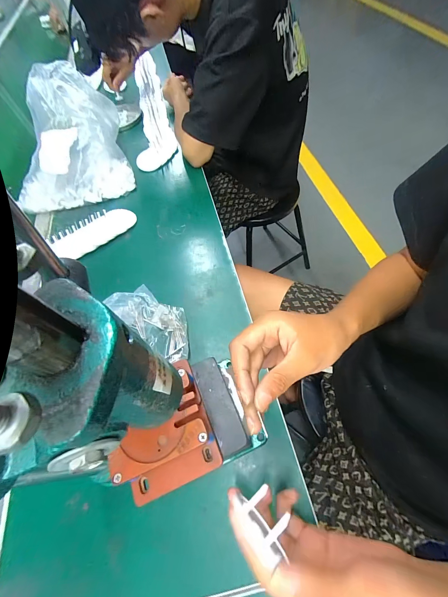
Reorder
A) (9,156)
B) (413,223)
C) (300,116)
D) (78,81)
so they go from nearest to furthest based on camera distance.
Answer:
(413,223) < (78,81) < (300,116) < (9,156)

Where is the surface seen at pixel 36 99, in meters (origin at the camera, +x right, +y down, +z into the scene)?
(-0.397, -0.422, 0.544)

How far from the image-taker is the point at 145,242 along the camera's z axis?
1.650ft

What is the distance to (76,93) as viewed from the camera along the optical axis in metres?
0.54

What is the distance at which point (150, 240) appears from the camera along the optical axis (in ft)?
1.65

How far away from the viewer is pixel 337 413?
44.9 cm

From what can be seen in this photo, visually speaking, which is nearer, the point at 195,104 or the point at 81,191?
the point at 195,104

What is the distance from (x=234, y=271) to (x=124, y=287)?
0.680 feet

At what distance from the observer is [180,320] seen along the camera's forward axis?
38.8 centimetres

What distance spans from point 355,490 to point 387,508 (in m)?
0.04

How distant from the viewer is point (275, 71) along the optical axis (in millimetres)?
541

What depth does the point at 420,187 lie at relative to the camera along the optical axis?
1.023 feet

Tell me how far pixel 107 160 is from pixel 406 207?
1.882ft

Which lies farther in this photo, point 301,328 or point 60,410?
point 301,328

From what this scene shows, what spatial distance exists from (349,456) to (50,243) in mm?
646

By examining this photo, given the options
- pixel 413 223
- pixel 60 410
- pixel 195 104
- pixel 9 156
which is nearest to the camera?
pixel 60 410

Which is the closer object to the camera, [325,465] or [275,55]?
[325,465]

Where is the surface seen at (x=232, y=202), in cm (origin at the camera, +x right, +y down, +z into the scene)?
(2.8, -30.3, 81.3)

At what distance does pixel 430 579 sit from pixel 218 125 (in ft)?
2.25

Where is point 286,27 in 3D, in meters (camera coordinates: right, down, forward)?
(0.120, -0.525, 0.497)

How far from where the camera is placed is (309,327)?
0.23 meters

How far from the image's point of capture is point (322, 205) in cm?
142.0
